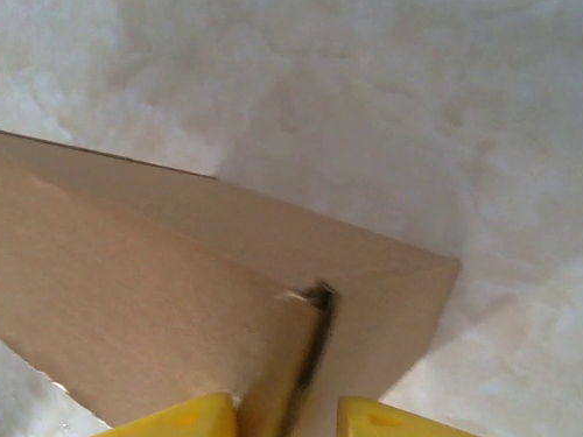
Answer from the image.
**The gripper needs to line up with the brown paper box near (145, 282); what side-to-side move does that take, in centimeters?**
3.2cm to the left

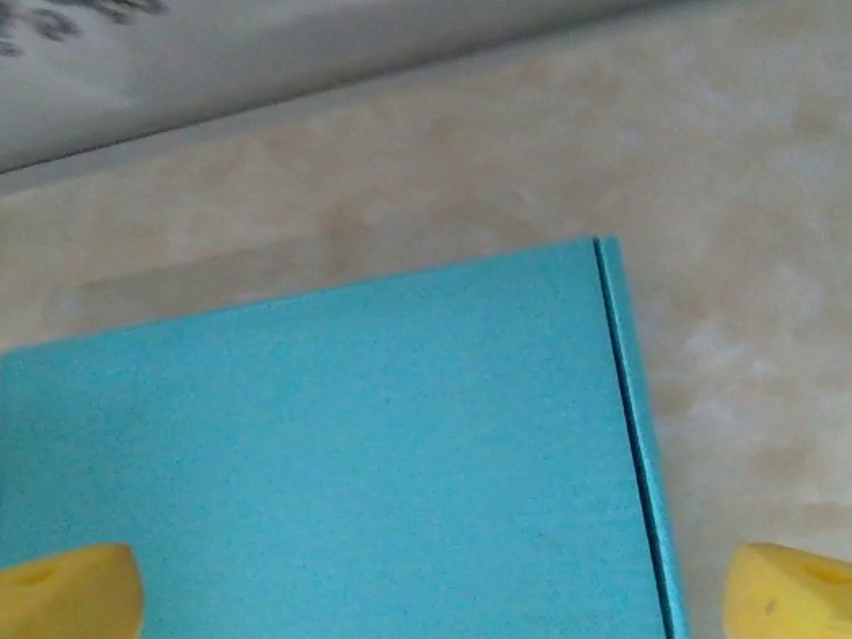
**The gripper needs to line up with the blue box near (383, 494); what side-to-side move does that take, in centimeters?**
1.2cm to the left

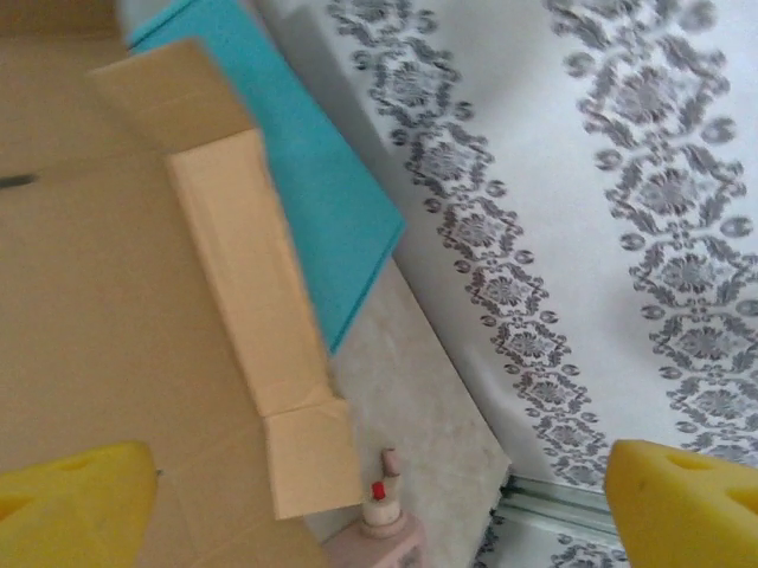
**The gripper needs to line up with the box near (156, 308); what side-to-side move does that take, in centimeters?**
10.8cm to the left

